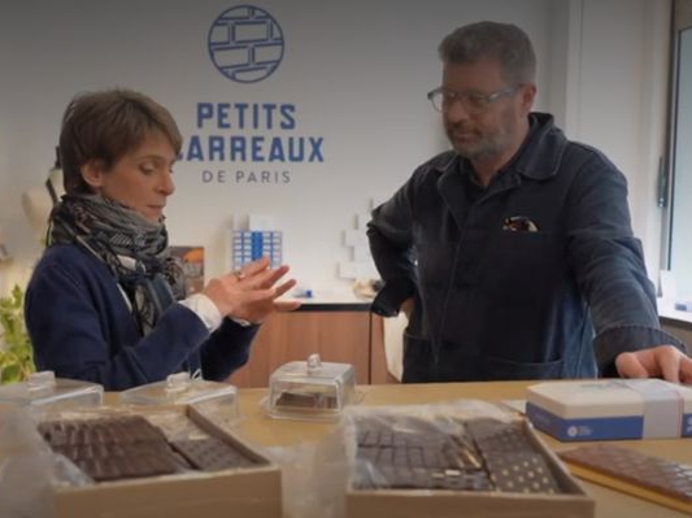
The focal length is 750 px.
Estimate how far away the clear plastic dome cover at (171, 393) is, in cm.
112.9
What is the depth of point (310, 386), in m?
1.15
